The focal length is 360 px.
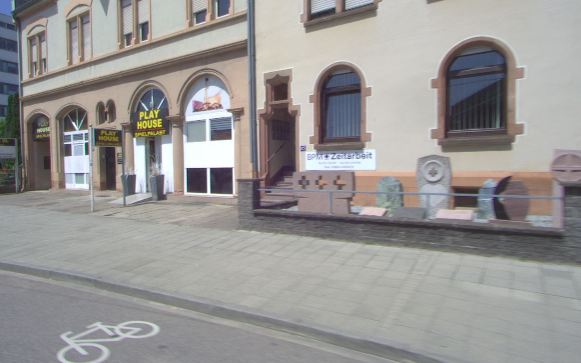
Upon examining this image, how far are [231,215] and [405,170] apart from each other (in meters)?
4.50

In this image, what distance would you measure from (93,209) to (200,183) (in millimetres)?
3498

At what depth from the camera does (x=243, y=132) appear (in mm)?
11318

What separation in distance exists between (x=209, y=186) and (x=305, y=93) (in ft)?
15.3

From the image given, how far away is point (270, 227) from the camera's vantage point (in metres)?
7.34

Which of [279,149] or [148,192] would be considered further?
[148,192]

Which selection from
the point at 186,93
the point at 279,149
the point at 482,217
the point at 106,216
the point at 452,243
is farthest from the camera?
the point at 186,93

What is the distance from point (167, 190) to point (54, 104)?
890 cm

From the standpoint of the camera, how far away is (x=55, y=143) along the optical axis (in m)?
17.4

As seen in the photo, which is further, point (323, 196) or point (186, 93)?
point (186, 93)

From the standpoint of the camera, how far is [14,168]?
740 inches

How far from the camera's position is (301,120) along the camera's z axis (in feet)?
33.8

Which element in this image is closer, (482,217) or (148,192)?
(482,217)

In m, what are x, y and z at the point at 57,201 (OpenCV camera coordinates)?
(-9.05, 0.75, 13.56)

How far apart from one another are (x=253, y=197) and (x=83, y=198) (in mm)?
10254

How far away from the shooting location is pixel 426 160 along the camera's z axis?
747 cm

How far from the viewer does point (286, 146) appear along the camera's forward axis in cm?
1213

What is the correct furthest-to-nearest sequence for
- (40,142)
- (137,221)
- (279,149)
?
(40,142) > (279,149) > (137,221)

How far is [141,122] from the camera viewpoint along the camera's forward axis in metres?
13.8

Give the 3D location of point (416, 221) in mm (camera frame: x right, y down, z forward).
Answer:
(2002, 608, 5955)

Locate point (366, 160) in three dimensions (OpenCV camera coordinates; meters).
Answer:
(1.91, -0.51, 9.41)

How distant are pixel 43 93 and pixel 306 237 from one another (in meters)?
17.5

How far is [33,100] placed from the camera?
18.4 m
